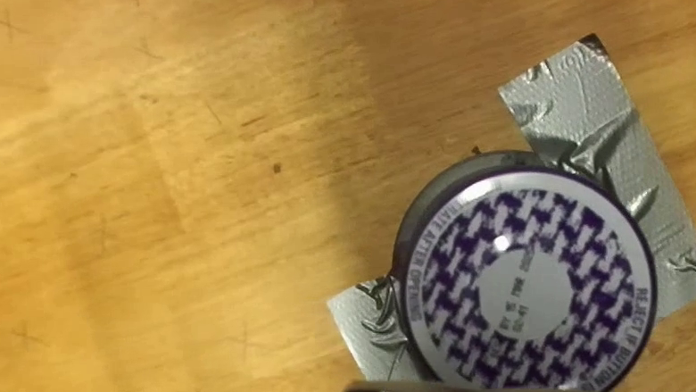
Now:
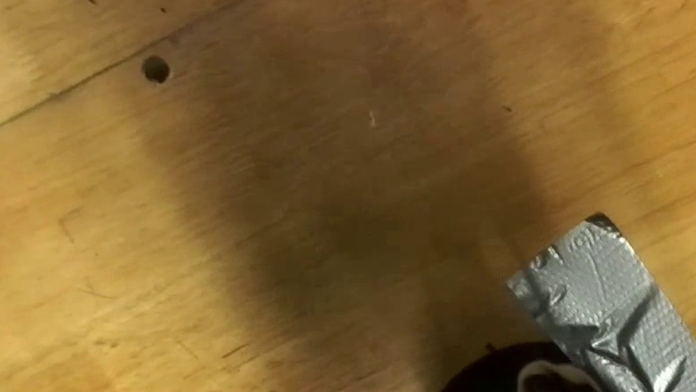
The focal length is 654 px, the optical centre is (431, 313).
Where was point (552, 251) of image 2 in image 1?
[544, 66]
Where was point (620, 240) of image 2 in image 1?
[608, 64]
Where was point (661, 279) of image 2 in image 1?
[643, 107]
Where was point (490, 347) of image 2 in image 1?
[476, 150]
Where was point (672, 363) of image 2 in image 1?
[644, 191]
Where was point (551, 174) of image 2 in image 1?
out of view
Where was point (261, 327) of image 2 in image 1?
[278, 102]
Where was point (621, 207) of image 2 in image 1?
[613, 33]
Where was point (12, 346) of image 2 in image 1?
[74, 90]
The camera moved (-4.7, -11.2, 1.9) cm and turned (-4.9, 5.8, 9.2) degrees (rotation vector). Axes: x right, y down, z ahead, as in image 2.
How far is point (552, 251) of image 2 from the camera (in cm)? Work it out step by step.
Same point in image 1: (544, 66)
Lens distortion: small
Corrected for the turn = (544, 66) rotated by (4.9, -5.8, -9.2) degrees = (434, -8)
Shift in y = -8 - 251 = -259 px
Pixels from centre = -8 - 313 = -321 px
Depth = (focal length * move down - pixels from centre * move ahead) / shift = (654 * (-11.2) - (-321) * 1.9) / (-259) = (-7324.8 - (-609.9)) / (-259) = -6714.9 / (-259) = 25.9 cm
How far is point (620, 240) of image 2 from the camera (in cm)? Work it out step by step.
Same point in image 1: (608, 64)
Lens distortion: small
Corrected for the turn = (608, 64) rotated by (4.9, -5.8, -9.2) degrees = (497, -17)
Shift in y = -17 - 240 = -257 px
Pixels from centre = -17 - 313 = -330 px
Depth = (focal length * move down - pixels from centre * move ahead) / shift = (654 * (-11.2) - (-330) * 1.9) / (-257) = (-7324.8 - (-627)) / (-257) = -6697.8 / (-257) = 26.1 cm
